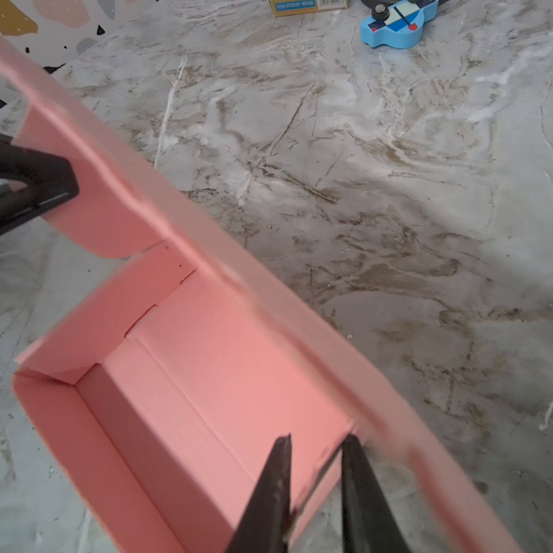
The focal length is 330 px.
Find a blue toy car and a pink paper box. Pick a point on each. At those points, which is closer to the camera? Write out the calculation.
Blue toy car: at (394, 26), depth ≈ 31.3 cm
Pink paper box: at (191, 363), depth ≈ 20.1 cm
Depths: 20.1 < 31.3
Closer to the camera: pink paper box
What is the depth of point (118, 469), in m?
0.185
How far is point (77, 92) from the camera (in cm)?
39.9
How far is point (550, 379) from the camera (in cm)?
17.8
